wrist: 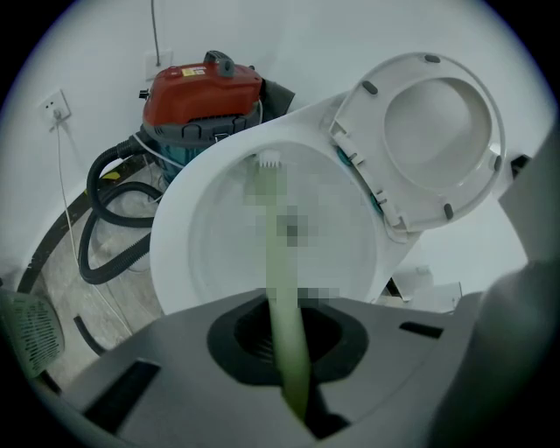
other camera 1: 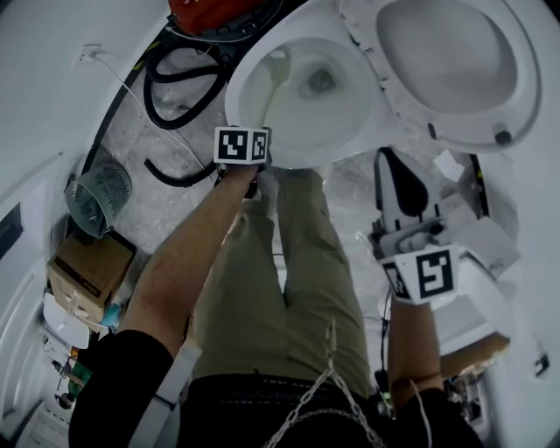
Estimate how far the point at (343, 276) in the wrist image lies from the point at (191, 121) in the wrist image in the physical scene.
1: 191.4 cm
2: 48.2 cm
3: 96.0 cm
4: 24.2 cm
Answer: 2
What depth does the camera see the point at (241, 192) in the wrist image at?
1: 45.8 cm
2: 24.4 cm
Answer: 2
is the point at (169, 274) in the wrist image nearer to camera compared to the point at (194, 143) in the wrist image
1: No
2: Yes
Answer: 2
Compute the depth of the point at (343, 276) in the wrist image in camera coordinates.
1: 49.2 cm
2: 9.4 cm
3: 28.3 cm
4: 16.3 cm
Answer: 3
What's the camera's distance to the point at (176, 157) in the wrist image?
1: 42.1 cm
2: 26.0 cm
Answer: 2
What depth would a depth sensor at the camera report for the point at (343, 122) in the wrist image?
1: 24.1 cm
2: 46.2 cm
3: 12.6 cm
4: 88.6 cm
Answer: 1
